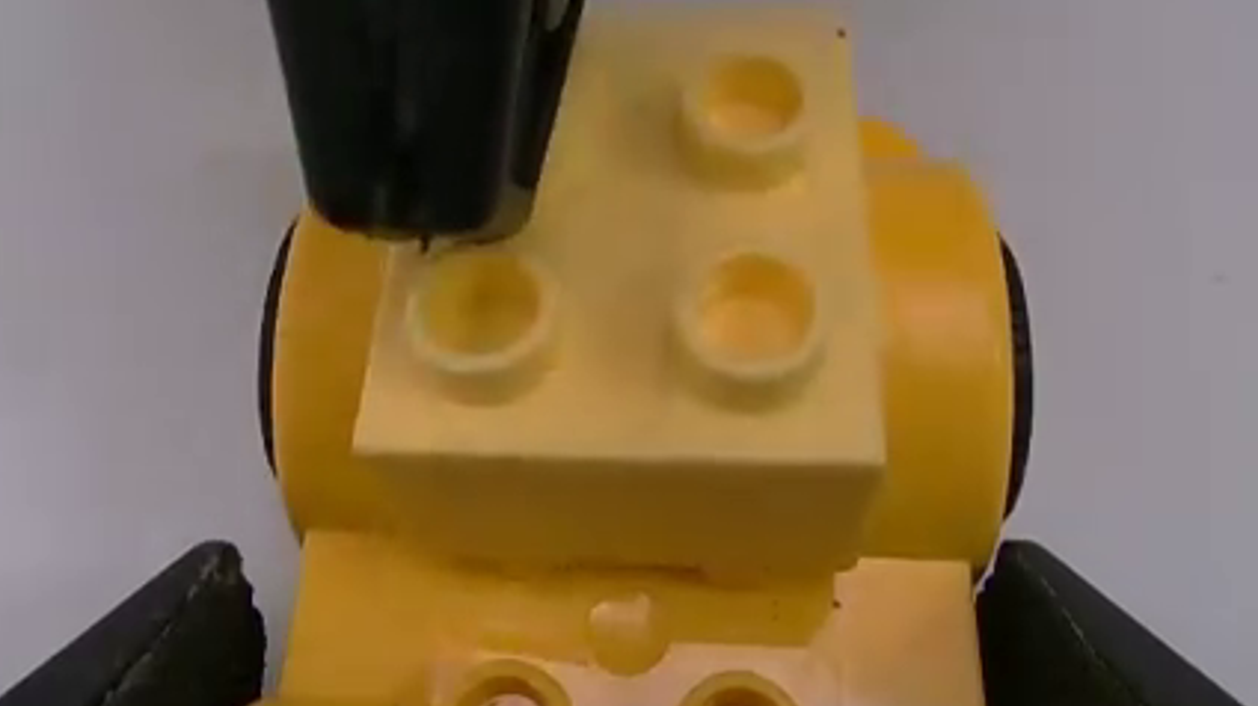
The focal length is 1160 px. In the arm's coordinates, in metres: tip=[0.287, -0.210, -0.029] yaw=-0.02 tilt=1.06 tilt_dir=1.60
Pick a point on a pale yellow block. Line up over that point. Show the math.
Pale yellow block: at (618, 464)
Going straight down, the gripper lands at: (604, 612)
Gap right in the picture ≈ 0.004 m
Gap up in the picture ≈ 0.002 m
Picture right, in the arm's axes = (cos(yaw), sin(yaw)) = (cos(-0.02), sin(-0.02)) = (1.000, -0.020)
Picture up, in the arm's axes = (-sin(yaw), cos(yaw)) = (0.020, 1.000)
Move = gap right * picture right + gap up * picture up = 0.004 * (1.000, -0.020) + 0.002 * (0.020, 1.000) = (0.004, 0.002) m
Goal = tip + move = (0.287, -0.210) + (0.004, 0.002) = (0.291, -0.208) m
Length of the move = sqrt(0.004^2 + 0.002^2) = 0.004 m
Lined up to begin with (within 0.02 m)? 0.004 < 0.02, so yes
